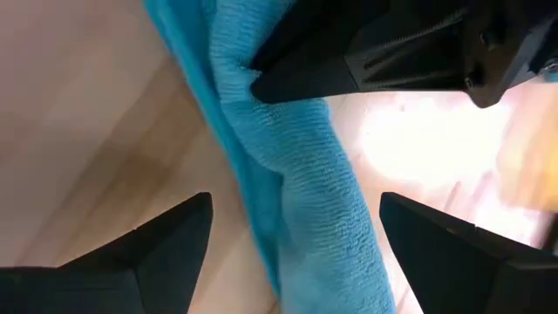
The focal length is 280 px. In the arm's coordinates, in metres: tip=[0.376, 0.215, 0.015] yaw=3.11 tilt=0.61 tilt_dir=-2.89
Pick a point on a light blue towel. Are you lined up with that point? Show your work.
Light blue towel: at (315, 238)
Where the gripper would land if lowered vertically: (260, 182)
Offset right in the picture ≈ 0.011 m
Offset up in the picture ≈ -0.020 m
Picture right, in the arm's axes = (cos(yaw), sin(yaw)) = (cos(3.11), sin(3.11)) = (-1.000, 0.032)
Picture up, in the arm's axes = (-sin(yaw), cos(yaw)) = (-0.032, -1.000)
Move = offset right * picture right + offset up * picture up = 0.011 * (-1.000, 0.032) + (-0.020) * (-0.032, -1.000) = (-0.010, 0.020) m
New position = tip + move = (0.376, 0.215) + (-0.010, 0.020) = (0.366, 0.235) m
Distance to move = sqrt((-0.010)^2 + 0.020^2) = 0.022 m
Lined up (within 0.02 m)? 0.022 >= 0.02, so no
